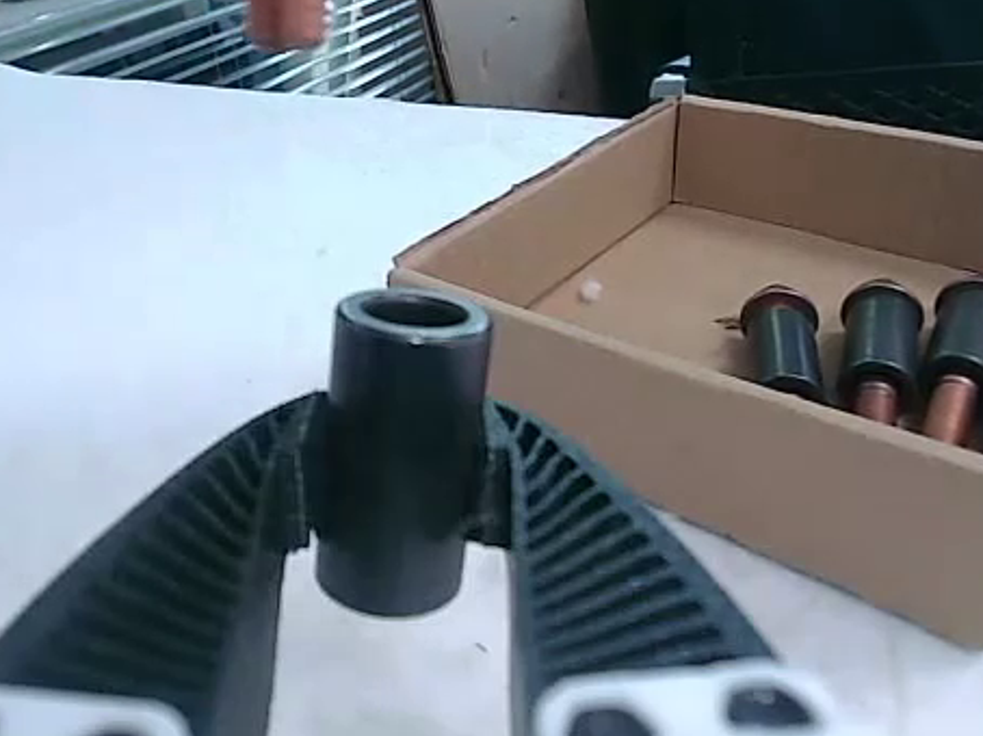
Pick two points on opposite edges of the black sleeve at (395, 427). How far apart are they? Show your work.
Physical size: about 4.2 cm
Opposite edges: (389, 616), (401, 289)
Size in the image = sqrt((401 - 389)^2 + (616 - 289)^2) = 327 px
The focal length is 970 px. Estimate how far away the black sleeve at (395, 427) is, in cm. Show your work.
Depth = focal length * physical size / size in the image = 970 * 4.2 / 327 = 12.5 cm
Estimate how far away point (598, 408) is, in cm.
23.6
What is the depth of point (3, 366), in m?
0.340
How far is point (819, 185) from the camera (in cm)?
33.3
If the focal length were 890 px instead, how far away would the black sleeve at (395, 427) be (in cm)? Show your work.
Depth = focal length * physical size / size in the image = 890 * 4.2 / 327 = 11.4 cm
